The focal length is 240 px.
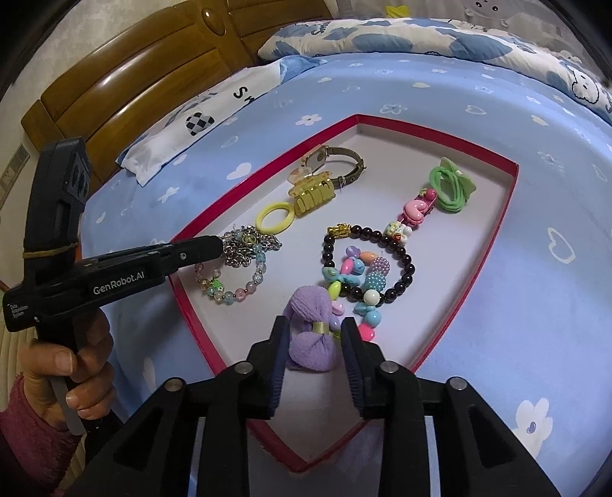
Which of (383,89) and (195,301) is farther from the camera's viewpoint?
(383,89)

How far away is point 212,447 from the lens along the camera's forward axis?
0.139 ft

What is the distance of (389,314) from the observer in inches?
5.23

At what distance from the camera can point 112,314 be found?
20.8 centimetres

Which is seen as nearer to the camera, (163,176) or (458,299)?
(458,299)

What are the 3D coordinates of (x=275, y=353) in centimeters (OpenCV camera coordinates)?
(-1.4, 3.7, 8.9)

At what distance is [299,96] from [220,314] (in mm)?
474

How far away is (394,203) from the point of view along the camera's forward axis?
18.4 centimetres

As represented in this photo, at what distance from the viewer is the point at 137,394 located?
0.14 m

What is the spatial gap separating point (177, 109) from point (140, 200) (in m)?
0.56

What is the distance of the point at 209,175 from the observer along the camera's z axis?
0.31m

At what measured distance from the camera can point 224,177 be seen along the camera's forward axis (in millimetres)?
291

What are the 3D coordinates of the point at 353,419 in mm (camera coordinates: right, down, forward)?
(23, 84, 103)

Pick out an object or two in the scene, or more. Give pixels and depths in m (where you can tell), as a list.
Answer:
- purple bow (310, 337): 0.117 m
- red-rimmed box (505, 198)

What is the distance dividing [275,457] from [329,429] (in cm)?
3.6

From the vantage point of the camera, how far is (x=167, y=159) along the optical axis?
1.408ft

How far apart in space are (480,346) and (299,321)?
110 mm

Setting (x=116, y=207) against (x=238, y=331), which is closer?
(x=238, y=331)
